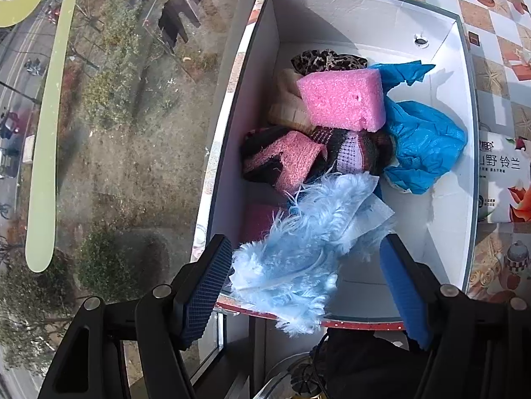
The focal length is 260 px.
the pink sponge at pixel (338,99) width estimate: 1.9 inches.
